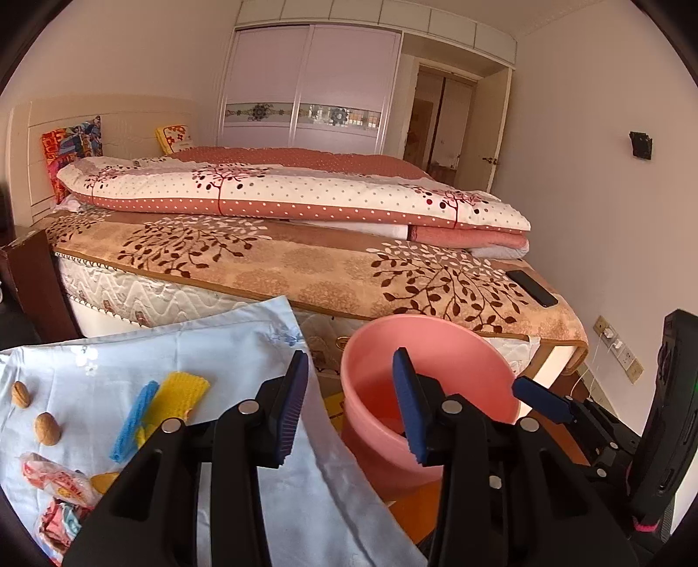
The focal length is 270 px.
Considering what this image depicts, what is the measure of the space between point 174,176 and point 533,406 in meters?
0.918

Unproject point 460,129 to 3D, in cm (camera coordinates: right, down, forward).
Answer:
(146.0, -207.0, 286.6)

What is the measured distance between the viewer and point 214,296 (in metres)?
0.484

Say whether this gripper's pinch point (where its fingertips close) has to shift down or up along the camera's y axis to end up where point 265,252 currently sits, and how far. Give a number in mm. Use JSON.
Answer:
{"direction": "up", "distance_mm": 106}

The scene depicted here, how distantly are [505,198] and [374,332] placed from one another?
2.337 m

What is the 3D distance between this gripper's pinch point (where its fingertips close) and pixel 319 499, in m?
0.146

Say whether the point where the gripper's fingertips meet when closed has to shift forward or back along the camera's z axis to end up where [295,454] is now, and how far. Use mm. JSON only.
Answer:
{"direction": "forward", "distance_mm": 75}

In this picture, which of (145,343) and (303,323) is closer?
(145,343)

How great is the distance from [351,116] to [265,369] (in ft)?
8.406

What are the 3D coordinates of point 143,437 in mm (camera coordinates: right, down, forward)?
(-178, 130, 153)

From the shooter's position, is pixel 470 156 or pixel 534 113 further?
pixel 470 156

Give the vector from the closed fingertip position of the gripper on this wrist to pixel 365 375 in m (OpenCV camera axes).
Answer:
(0.024, 0.092, 0.242)

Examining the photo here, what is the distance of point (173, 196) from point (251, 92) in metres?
2.323

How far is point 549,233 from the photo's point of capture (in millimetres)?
1444

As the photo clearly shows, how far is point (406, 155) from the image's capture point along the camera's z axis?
128.12 inches

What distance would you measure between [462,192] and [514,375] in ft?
1.897

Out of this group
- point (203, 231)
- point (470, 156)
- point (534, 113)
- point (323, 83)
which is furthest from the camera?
point (470, 156)

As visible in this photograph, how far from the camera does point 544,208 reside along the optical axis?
1.495 m

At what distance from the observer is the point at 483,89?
85.26 inches

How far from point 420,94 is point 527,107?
5.366 ft

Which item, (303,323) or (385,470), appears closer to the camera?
(385,470)

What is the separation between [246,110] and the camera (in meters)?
2.181

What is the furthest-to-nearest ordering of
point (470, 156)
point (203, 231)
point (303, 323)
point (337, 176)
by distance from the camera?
1. point (470, 156)
2. point (337, 176)
3. point (203, 231)
4. point (303, 323)

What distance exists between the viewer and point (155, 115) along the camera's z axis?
1.207 meters

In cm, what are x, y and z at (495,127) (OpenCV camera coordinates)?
(143.9, -157.9, 200.9)

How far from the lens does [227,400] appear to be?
24.4 centimetres

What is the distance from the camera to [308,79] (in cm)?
201.3
